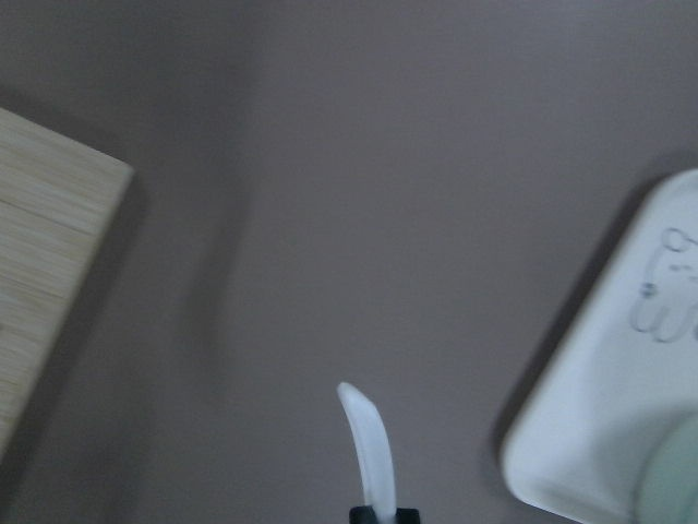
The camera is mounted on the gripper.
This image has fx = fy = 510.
- Check whether the point at (239, 200) lies at a greater depth than the point at (508, 495).
- No.
- What depth would a depth sensor at the camera report for the point at (474, 55)? I need it in cm.
- Approx. 26.3 cm.
- depth of the point at (443, 85)
I need it in cm.
- Approx. 26.2 cm.
- Relative to the camera, is the point at (324, 417) nearer than the point at (43, 161)?
- No.
- Quick one: depth of the point at (130, 369)? I need it in cm.
- Approx. 26.0 cm.
- Using depth, how far is the point at (239, 200) from the point at (130, 369)? I need it in cm.
- Approx. 10.3 cm.
- What is the true 3D distance from the point at (43, 161) to the point at (443, 85)? I need it in cm.
- Approx. 19.5 cm.
